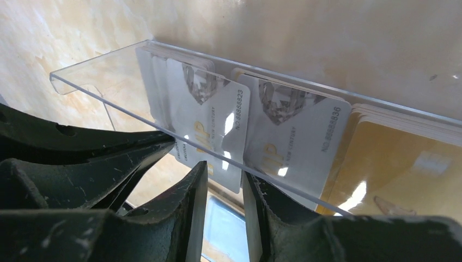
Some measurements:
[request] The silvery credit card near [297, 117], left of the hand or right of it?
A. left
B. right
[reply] B. right
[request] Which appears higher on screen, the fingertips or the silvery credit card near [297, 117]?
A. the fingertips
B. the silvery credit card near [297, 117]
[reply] B. the silvery credit card near [297, 117]
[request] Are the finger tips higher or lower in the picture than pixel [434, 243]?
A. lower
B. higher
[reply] B. higher
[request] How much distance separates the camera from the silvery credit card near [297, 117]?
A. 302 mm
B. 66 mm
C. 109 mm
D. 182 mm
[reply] C. 109 mm
